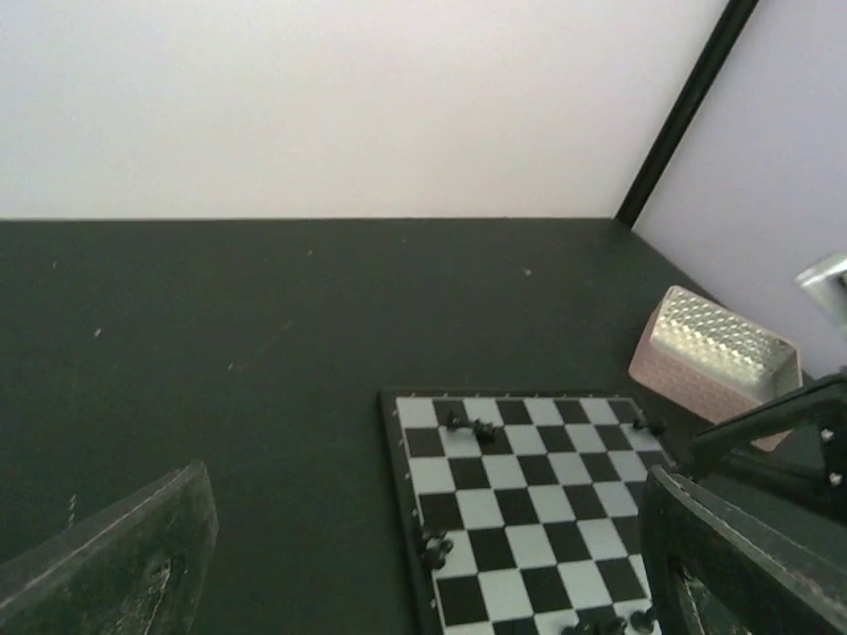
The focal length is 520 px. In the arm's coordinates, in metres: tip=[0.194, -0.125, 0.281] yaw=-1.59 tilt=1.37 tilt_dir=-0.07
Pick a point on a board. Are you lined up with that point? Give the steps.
Board: at (534, 506)
Going straight down, the gripper lands: below the image
Error right in the image ≈ 0.150 m
Error up in the image ≈ 0.182 m
Image right, in the arm's axes = (cos(yaw), sin(yaw)) = (cos(-1.59), sin(-1.59)) = (-0.019, -1.000)
Image up, in the arm's axes = (-sin(yaw), cos(yaw)) = (1.000, -0.019)
Move = error right × image right + error up × image up = 0.150 × (-0.019, -1.000) + 0.182 × (1.000, -0.019) = (0.179, -0.153) m
Target = tip + move = (0.194, -0.125) + (0.179, -0.153) = (0.373, -0.278) m
Distance to move = √(0.179² + (-0.153)²) = 0.235 m
Lined up (within 0.02 m)? 0.235 ≥ 0.02, so no
